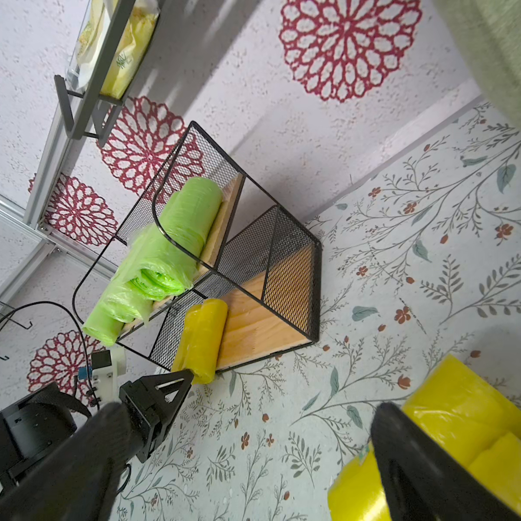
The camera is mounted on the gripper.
Q1. In the photo, does the yellow roll near 459,409 lie right or left of the green roll near 100,326?
A: right
B: left
A1. A

Q2. If the gripper moves 40 centimetres forward, will its fingertips overshoot the green roll near 100,326?
A: No
B: Yes
A2. B

Q3. If the yellow roll near 459,409 stays put, does the green roll near 100,326 need a nudge closer to the camera or farther from the camera to meet it?
A: closer
B: farther
A3. A

